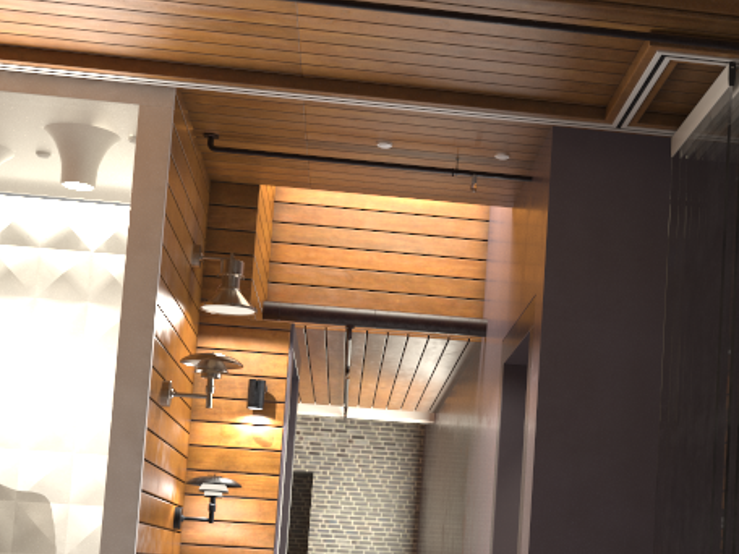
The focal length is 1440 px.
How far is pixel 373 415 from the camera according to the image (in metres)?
14.1

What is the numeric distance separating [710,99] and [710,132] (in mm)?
134

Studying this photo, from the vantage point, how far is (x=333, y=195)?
31.7 feet

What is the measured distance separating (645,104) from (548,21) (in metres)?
0.92

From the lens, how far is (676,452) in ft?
19.0

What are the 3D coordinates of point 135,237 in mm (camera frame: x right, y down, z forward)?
(-992, -160, 6366)

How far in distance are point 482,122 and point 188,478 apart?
8.54 feet

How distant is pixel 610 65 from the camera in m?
5.87

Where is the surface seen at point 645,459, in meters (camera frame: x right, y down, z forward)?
(1.24, 0.82, 6.37)

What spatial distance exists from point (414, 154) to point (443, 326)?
2062 millimetres

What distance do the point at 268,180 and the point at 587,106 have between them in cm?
229

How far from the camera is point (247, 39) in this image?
6001 millimetres

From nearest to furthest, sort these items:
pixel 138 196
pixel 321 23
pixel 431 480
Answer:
pixel 321 23 < pixel 138 196 < pixel 431 480

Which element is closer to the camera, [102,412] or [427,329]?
[102,412]

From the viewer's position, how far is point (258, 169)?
7.87 metres

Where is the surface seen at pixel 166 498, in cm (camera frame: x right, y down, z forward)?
(-98, 108, 705)

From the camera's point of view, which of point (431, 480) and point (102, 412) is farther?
point (431, 480)

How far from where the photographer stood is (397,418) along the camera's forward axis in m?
14.2

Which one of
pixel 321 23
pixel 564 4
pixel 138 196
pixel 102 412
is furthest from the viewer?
pixel 102 412

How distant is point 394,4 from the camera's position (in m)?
5.49

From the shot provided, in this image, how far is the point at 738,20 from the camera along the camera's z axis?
5312 mm

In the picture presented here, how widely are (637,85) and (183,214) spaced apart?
237 cm
